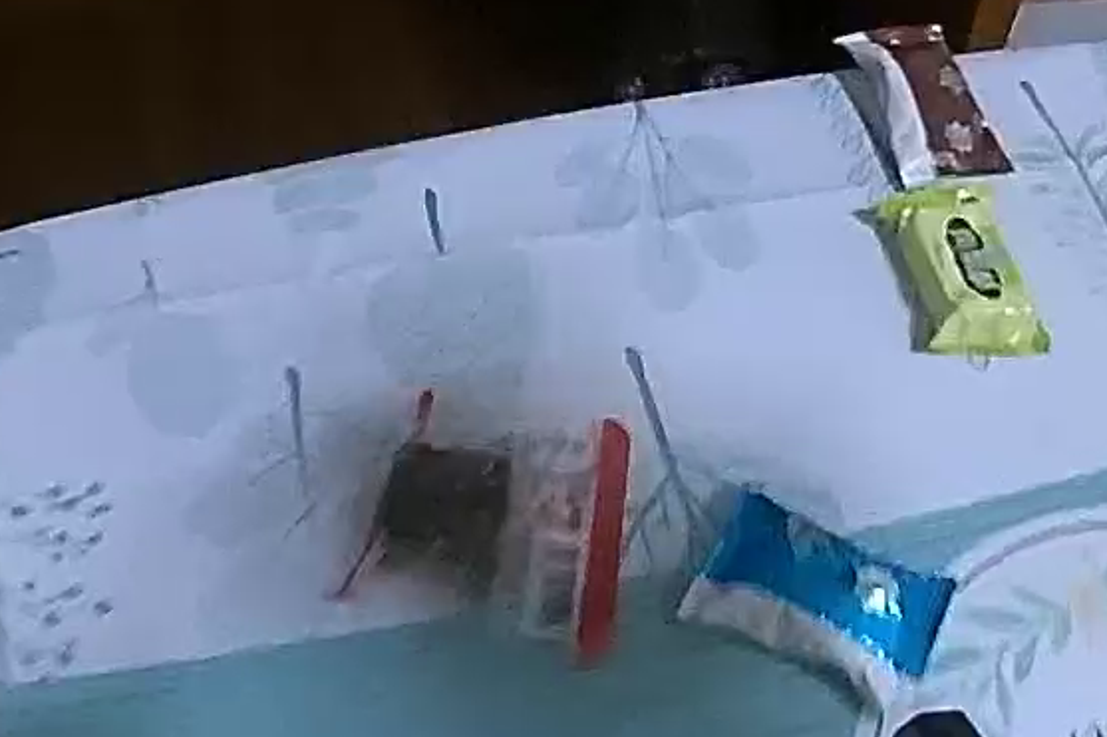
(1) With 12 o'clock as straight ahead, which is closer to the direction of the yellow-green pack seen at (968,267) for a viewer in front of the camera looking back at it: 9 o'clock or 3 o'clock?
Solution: 9 o'clock
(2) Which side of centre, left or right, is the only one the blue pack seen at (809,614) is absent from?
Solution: left
